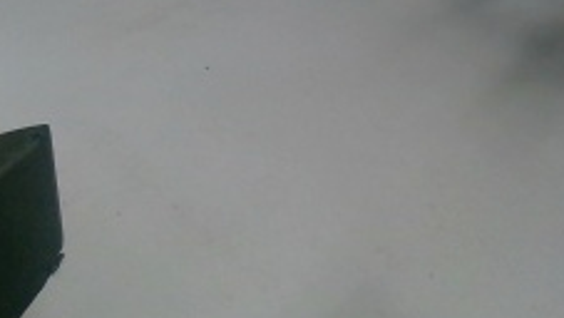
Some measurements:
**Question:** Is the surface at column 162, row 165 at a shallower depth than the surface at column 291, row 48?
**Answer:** yes

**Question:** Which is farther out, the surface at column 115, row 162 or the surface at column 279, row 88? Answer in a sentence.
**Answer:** In terms of distance to the camera, between the surface at column 115, row 162 and the surface at column 279, row 88 the larger belongs to the surface at column 279, row 88.

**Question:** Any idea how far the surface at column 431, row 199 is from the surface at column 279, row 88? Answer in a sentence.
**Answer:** The 3D distance between the surface at column 431, row 199 and the surface at column 279, row 88 comes to 8.7 cm.

